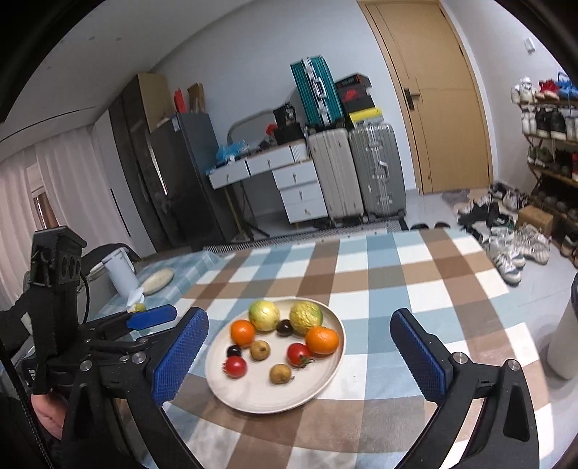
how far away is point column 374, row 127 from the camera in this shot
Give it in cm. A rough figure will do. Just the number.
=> 138
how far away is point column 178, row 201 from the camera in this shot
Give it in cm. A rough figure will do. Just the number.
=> 206
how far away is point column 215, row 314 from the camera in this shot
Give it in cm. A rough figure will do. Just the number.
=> 42
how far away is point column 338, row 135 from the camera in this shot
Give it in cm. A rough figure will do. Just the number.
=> 147
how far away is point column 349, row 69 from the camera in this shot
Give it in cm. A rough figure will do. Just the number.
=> 154
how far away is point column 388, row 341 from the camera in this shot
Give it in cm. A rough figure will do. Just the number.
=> 26
